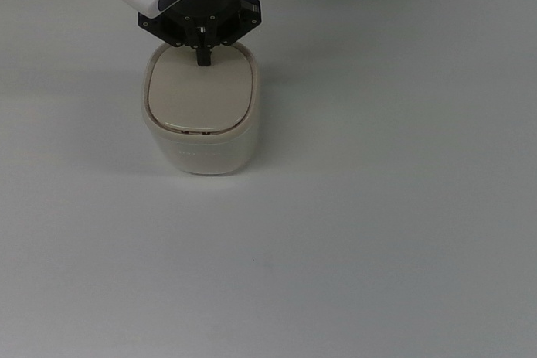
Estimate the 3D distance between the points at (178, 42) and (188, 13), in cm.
9.0
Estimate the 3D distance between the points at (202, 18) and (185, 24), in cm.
4.4
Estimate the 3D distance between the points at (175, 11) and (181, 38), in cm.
8.5
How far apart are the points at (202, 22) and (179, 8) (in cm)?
6.1
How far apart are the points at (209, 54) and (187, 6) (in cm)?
13.3
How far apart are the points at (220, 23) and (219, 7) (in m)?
0.058
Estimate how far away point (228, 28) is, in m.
0.740
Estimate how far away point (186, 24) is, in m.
0.689
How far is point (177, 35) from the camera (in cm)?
73.0
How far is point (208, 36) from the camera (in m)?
0.714
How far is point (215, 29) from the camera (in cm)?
70.4
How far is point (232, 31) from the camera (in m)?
0.723
